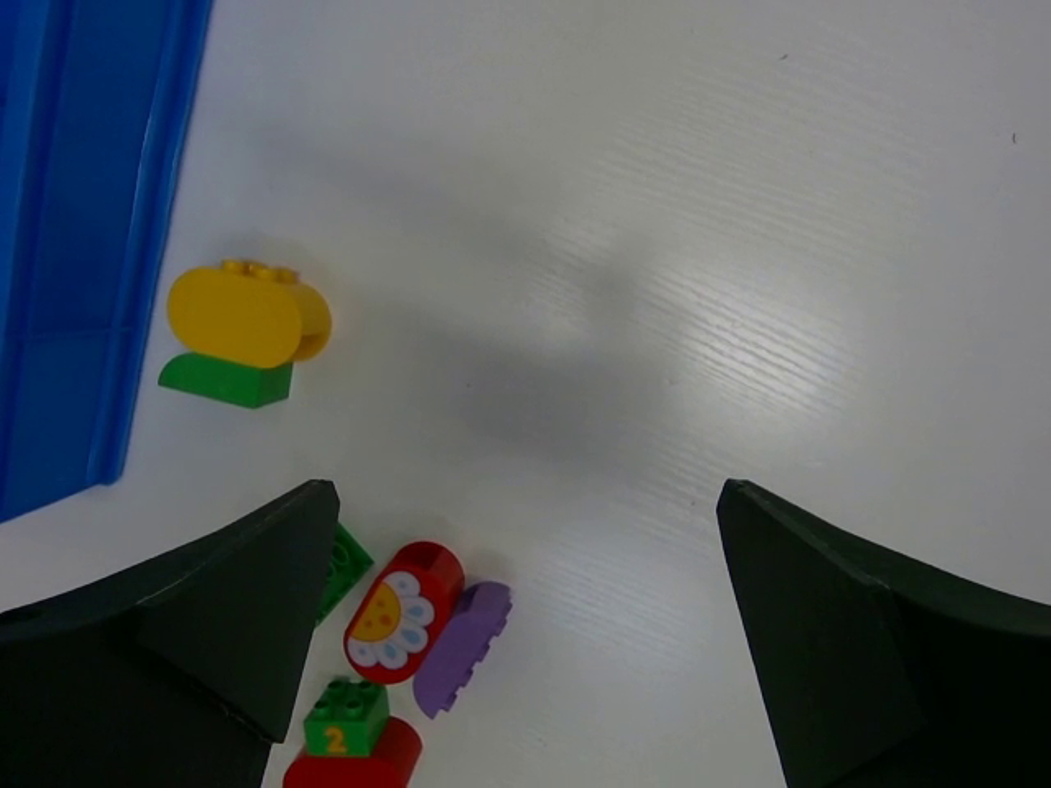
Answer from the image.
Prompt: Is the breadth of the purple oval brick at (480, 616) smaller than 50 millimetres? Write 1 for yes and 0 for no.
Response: 1

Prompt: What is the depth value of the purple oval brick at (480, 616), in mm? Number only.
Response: 293

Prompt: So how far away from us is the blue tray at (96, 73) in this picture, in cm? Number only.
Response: 24.2

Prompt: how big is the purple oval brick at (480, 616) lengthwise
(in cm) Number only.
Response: 6.8

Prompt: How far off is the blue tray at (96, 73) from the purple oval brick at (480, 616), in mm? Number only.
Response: 268

